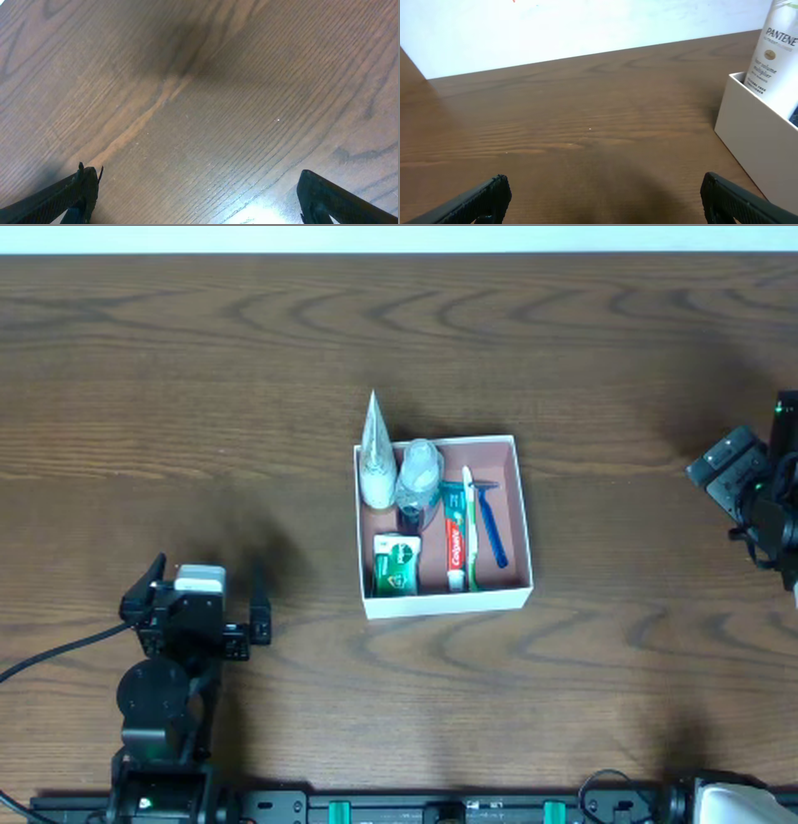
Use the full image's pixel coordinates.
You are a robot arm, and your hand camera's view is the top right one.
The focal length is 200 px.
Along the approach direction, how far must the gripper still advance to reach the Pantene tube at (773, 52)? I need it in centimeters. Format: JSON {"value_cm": 11.6}
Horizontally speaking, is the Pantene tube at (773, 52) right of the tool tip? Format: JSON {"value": true}
